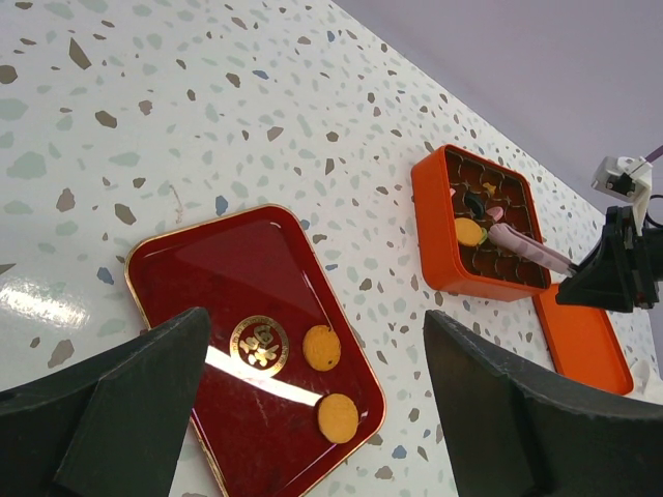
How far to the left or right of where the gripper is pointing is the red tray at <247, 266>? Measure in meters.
0.076 left
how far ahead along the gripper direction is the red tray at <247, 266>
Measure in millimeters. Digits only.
163
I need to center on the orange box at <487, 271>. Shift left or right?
right
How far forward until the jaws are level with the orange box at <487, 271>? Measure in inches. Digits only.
9.5
